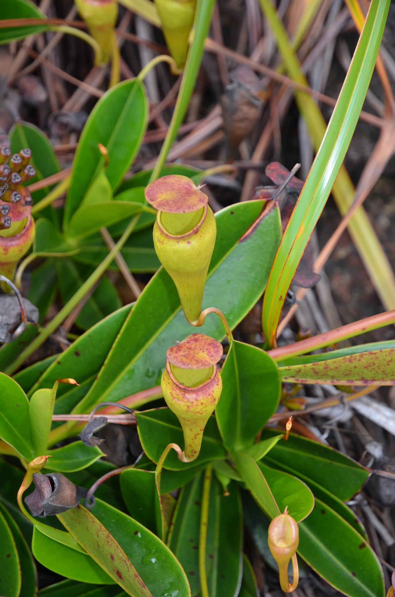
width of the pitcher mouth opening at (188, 387) in millimeters? Digits only.
Answer: 24
What's the minimum gripper opening that fits around the thick green leaf at (167, 312) in millimeters? Digits only.
Answer: 66
How far does the thick green leaf at (167, 312) lie from the point of view of this shot in millimeters? Digits only.
Answer: 431
